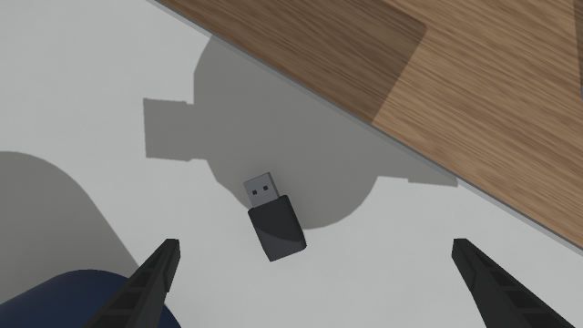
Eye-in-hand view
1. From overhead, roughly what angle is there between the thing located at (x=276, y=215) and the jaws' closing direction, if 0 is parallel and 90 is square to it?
67 degrees
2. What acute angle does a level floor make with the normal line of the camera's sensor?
78 degrees
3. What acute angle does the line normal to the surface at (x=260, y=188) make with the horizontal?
90 degrees
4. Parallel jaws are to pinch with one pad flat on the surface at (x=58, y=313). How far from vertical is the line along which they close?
90 degrees
